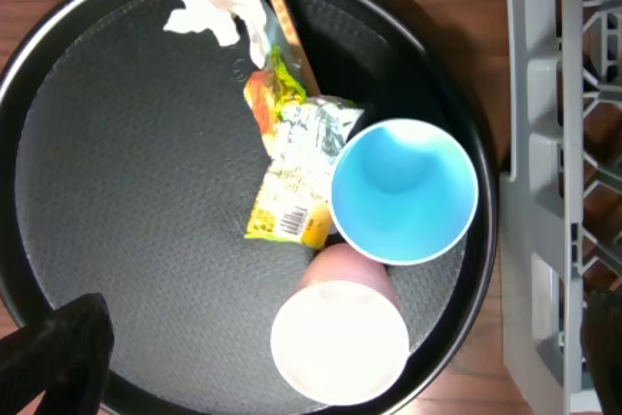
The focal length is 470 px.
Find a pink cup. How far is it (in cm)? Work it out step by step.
Location: (339, 329)
Endpoints: (292, 296), (402, 369)
Size in the image = sqrt((402 - 292)^2 + (369 - 296)^2) = 132 px
Real size: about 7.4 cm
Distance = focal length * real size / size in the image = 470 * 7.4 / 132 = 26.3 cm
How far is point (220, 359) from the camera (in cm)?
36.0
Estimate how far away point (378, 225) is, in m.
0.271
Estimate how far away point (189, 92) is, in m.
0.317
